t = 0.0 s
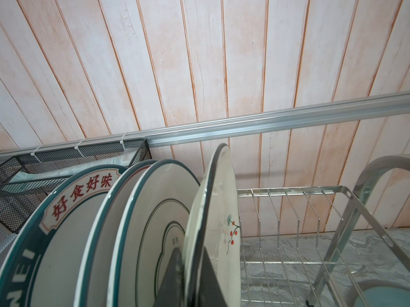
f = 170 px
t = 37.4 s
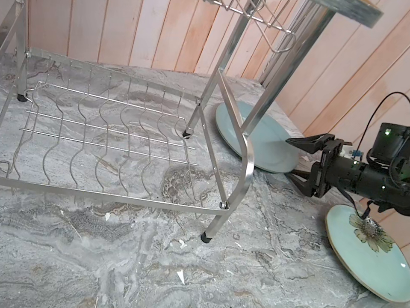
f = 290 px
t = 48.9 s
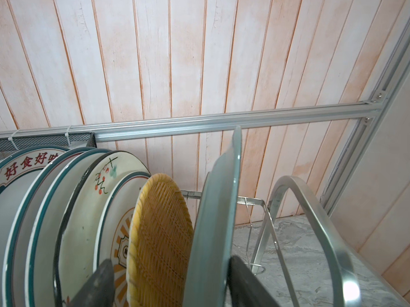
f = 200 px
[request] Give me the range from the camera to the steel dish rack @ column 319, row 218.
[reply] About 0.200 m from the camera.
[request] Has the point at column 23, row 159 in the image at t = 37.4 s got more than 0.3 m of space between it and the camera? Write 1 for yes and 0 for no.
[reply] 1
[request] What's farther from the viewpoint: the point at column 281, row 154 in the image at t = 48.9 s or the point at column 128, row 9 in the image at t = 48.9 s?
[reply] I think the point at column 281, row 154 in the image at t = 48.9 s.
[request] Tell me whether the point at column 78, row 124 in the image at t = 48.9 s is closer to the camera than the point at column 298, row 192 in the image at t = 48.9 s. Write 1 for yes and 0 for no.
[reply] 0
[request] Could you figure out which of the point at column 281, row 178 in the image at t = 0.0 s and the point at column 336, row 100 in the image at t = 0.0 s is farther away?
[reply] My answer is the point at column 281, row 178 in the image at t = 0.0 s.
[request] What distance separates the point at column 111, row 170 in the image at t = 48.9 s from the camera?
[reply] 0.197 m from the camera.
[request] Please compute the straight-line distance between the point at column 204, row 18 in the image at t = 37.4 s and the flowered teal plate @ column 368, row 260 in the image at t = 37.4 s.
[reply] Roughly 0.627 m.
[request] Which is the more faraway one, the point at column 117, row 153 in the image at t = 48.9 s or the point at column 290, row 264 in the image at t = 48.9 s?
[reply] The point at column 290, row 264 in the image at t = 48.9 s, it's more distant.
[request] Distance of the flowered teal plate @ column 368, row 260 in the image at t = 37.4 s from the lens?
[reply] That's 0.595 m.
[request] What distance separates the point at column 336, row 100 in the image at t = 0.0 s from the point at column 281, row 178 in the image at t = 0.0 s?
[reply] Estimated: 0.203 m.
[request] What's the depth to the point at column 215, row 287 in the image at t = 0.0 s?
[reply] It's about 0.065 m away.
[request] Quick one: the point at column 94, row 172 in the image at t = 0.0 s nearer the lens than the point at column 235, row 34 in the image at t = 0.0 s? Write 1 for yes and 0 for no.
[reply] 1
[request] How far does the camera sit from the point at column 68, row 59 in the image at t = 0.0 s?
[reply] About 0.324 m.
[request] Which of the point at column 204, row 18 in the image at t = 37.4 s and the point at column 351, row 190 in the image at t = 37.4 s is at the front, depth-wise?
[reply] The point at column 351, row 190 in the image at t = 37.4 s, it seems.
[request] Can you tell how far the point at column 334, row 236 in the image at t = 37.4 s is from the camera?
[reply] It's about 0.582 m away.
